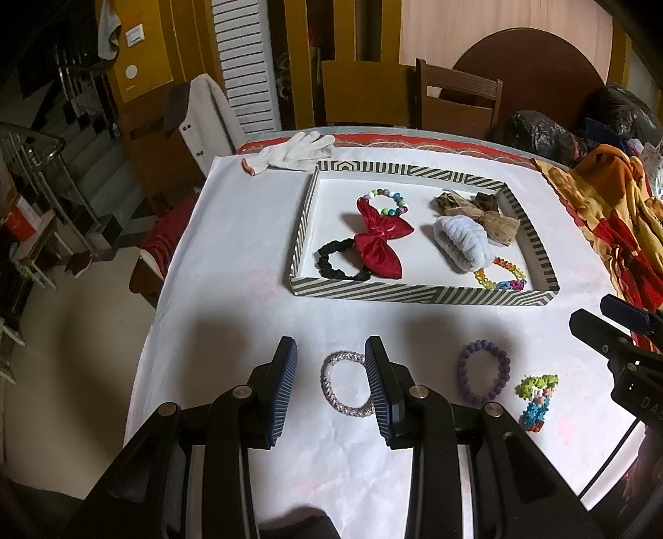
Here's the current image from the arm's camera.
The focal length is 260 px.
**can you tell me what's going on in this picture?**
a black two-jawed gripper is reaching over a white-covered table with bracelets and hair accessories, some of them in a shallow box with a striped rim.

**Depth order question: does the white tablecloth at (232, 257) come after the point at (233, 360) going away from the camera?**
Yes

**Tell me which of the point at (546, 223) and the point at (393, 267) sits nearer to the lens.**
point at (393, 267)

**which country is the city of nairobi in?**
nairobi is in kenya.

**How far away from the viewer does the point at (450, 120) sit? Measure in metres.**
0.777

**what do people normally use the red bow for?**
it's normally used to decorate or hold back hair.

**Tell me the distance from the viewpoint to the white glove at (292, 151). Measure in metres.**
0.453

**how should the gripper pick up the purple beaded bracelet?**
grip it gently by one side of the loop and lift slowly so the string doesn't get overstretched.

